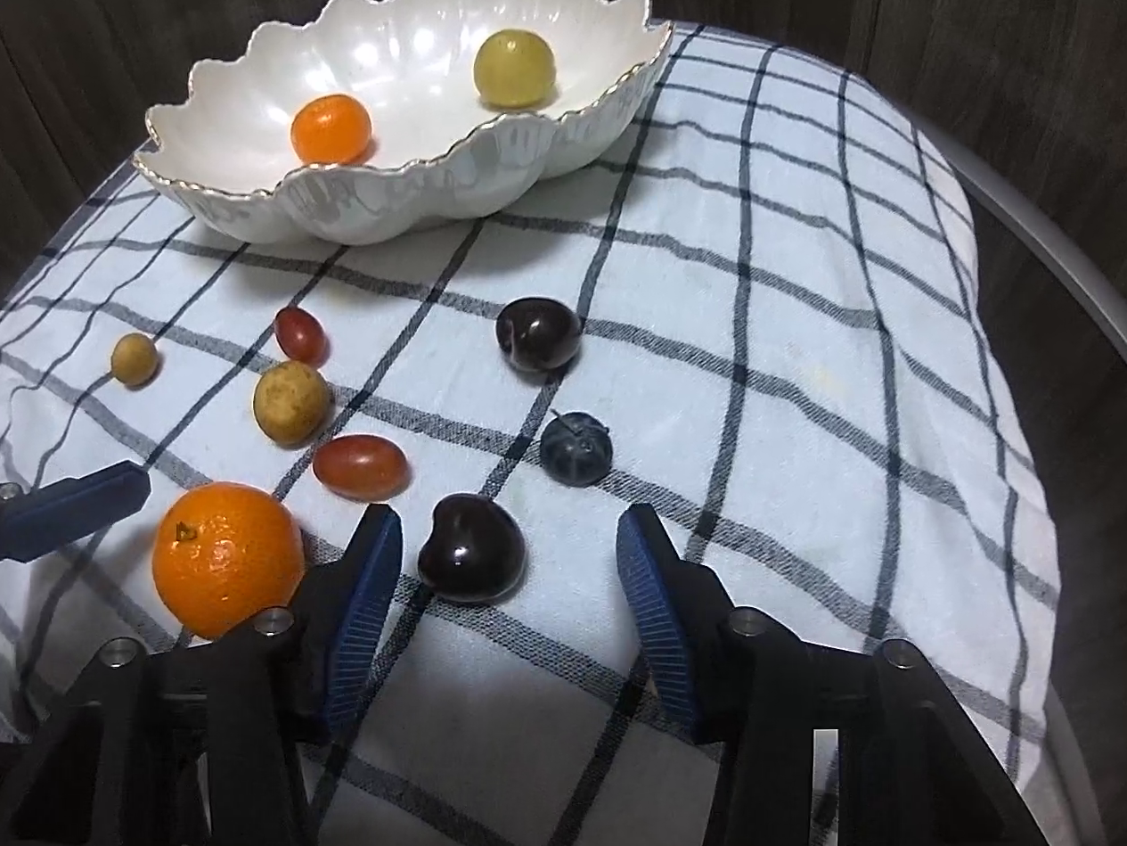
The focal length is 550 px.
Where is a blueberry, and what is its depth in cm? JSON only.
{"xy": [575, 450], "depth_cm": 15.1}
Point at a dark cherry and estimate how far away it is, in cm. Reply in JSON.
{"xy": [471, 546], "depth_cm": 12.8}
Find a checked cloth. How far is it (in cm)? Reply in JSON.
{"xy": [812, 334], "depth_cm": 17.5}
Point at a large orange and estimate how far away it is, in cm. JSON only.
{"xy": [228, 559], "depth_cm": 11.8}
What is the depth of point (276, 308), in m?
0.22
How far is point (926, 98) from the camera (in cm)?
34.3
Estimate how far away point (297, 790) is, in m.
0.05
